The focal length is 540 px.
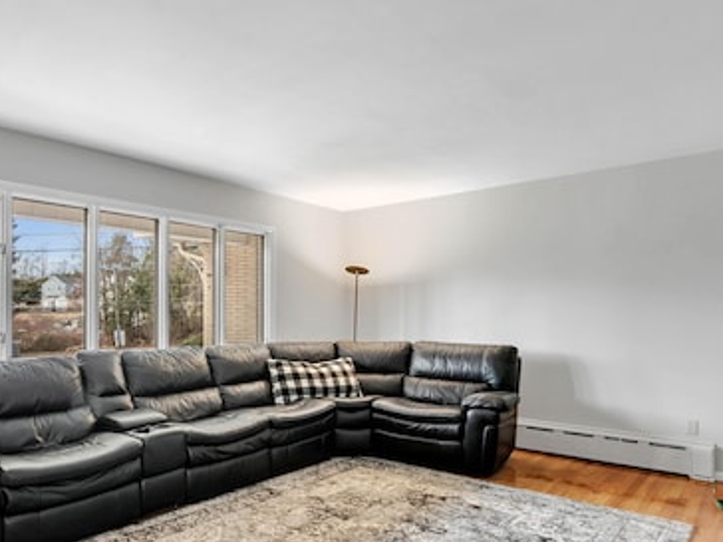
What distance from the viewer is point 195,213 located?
4.74 m

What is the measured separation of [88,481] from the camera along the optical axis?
8.63ft

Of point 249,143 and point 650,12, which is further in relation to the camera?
point 249,143

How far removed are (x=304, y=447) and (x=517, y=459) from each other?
1.89 metres

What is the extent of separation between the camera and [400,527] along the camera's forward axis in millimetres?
3078

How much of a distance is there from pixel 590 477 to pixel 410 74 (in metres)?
3.29

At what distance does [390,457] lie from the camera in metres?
4.50

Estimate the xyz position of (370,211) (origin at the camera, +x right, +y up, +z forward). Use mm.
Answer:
(55, 675, 6387)

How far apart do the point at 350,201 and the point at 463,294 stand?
5.13ft

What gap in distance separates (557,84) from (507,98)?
0.87 ft

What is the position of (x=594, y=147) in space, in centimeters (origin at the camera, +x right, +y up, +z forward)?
(166, 89, 439)

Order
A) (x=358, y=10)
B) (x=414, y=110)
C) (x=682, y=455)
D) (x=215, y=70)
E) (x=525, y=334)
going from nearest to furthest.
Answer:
(x=358, y=10) → (x=215, y=70) → (x=414, y=110) → (x=682, y=455) → (x=525, y=334)

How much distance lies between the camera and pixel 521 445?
5182mm

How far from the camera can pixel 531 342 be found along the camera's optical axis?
5276mm

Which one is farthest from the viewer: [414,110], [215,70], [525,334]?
[525,334]

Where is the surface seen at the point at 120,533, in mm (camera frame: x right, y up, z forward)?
(-1322, -1438, 2736)

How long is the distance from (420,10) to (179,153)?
7.87 ft

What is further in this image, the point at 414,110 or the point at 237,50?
the point at 414,110

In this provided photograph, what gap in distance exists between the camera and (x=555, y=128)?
3.89 m

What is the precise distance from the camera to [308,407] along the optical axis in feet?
14.1

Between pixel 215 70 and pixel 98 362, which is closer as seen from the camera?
pixel 215 70

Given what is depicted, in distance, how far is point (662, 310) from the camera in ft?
15.5

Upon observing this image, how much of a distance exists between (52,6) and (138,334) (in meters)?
2.74
